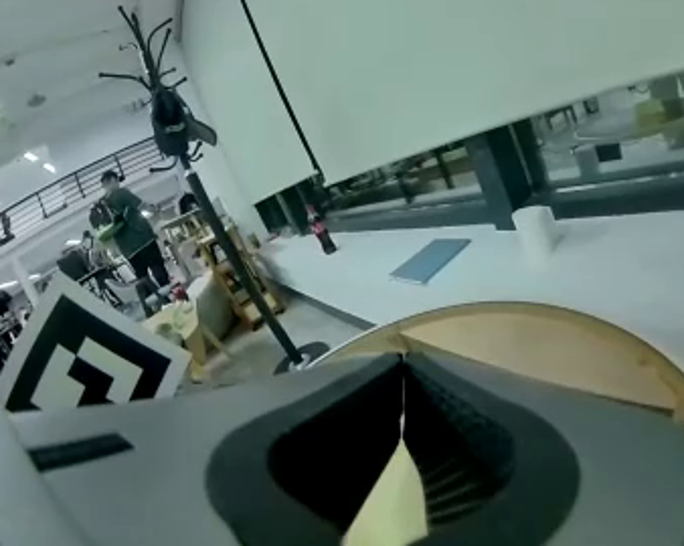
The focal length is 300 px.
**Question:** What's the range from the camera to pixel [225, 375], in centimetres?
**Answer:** Around 178.0cm.

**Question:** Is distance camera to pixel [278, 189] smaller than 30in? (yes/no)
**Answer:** No.

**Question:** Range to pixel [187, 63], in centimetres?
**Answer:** Around 246.8cm.

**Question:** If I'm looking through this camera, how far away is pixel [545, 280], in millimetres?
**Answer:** Around 518mm.

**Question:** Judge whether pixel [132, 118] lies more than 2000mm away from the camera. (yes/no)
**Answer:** Yes.

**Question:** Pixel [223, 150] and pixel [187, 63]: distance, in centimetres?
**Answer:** Around 96.1cm.

